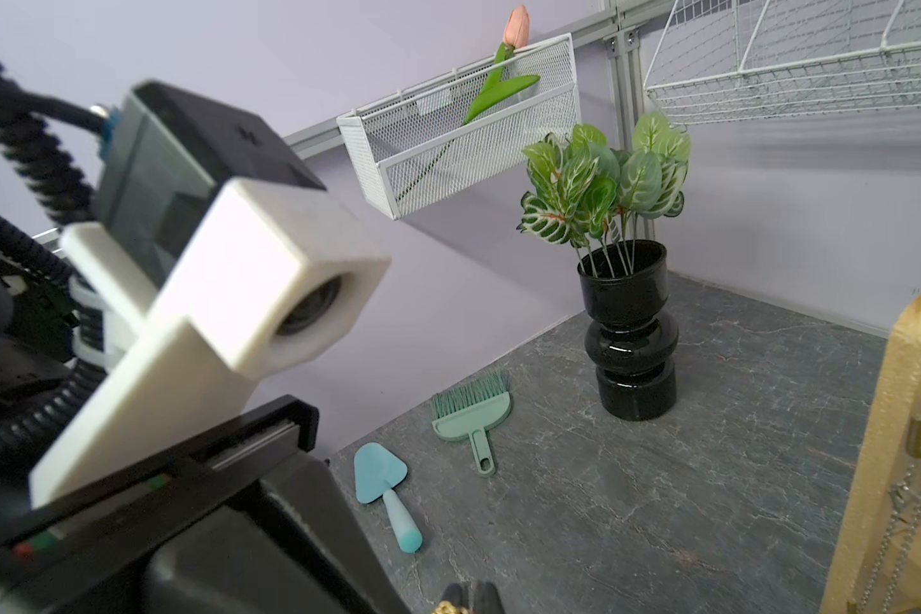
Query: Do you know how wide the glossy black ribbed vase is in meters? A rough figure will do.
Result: 0.10 m
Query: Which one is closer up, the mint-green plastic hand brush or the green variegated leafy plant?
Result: the green variegated leafy plant
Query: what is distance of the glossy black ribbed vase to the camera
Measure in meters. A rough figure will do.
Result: 0.46 m
